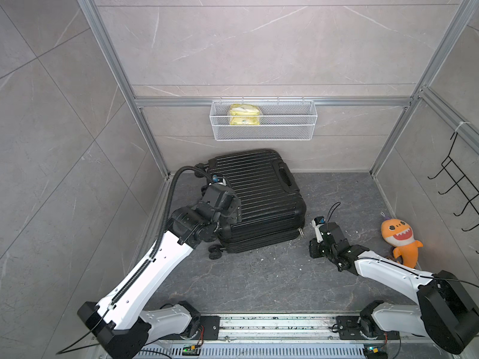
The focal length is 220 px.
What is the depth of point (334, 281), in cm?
86.1
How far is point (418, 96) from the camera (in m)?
0.90
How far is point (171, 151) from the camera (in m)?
1.17
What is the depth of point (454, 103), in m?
0.77
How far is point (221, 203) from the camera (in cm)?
51.2
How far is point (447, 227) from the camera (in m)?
0.81
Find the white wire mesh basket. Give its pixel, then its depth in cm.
(278, 119), 91.4 cm
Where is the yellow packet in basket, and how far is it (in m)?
(240, 115), 0.890 m
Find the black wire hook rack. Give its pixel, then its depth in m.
(471, 211), 0.706 m
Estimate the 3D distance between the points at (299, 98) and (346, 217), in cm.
59.0
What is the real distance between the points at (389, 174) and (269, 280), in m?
0.83
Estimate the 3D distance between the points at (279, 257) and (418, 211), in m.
0.65
